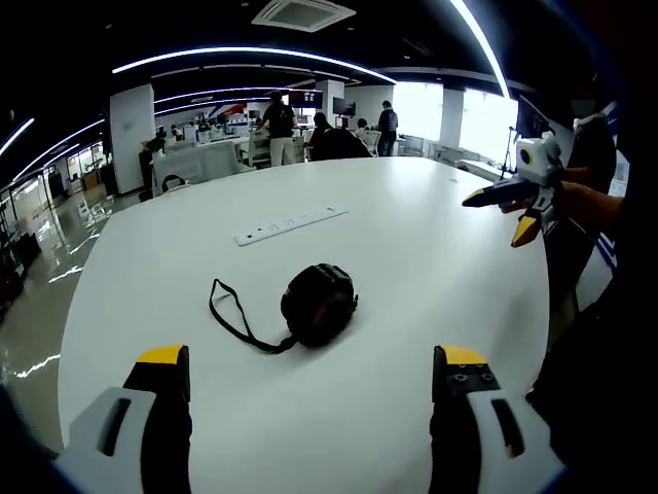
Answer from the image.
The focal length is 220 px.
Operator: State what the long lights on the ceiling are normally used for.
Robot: They are normally used to light up the room.
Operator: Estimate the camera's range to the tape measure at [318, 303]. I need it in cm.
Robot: ~21.7 centimetres
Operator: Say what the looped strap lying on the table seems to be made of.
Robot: It seems to be made of black fabric or cord.
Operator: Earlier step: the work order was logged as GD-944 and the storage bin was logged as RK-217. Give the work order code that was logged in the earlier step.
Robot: The work order code was GD-944.
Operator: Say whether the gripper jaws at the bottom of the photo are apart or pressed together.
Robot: The gripper jaws are apart.
